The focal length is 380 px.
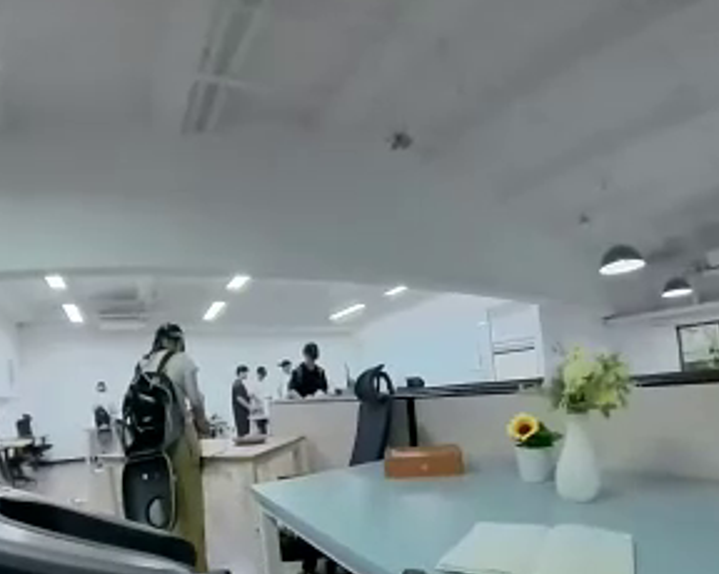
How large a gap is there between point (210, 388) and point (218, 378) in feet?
0.626

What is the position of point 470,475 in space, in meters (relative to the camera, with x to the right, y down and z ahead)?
(0.349, 0.547, 1.018)

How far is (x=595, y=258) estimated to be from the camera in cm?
516.5

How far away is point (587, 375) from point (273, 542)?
1.009m

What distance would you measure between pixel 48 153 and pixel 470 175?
4166 millimetres

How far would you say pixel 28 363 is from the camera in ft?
15.082

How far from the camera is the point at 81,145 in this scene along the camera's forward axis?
2564mm

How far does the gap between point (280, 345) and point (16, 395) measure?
14.516 feet

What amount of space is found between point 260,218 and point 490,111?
2.383m

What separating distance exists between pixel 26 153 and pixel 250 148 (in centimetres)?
184.0

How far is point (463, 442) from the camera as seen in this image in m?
1.347

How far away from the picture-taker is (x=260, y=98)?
121.72 inches

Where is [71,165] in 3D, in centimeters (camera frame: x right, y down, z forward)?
(-215.5, -106.4, 247.8)

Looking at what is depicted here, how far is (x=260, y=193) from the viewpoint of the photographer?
3.194 m

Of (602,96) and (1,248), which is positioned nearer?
(1,248)

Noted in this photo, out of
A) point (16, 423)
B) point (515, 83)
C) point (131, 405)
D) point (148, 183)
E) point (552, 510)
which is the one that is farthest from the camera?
point (16, 423)

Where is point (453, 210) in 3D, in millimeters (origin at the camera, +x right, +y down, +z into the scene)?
(1020, -848, 4228)

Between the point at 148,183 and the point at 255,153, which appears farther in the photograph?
the point at 255,153

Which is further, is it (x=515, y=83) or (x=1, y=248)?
(x=515, y=83)

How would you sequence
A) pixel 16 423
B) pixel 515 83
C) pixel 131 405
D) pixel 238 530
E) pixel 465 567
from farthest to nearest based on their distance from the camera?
1. pixel 16 423
2. pixel 515 83
3. pixel 238 530
4. pixel 131 405
5. pixel 465 567

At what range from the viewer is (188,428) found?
157.1 cm

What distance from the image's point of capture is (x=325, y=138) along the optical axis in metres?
3.695

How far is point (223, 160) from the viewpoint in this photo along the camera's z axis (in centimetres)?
311.8
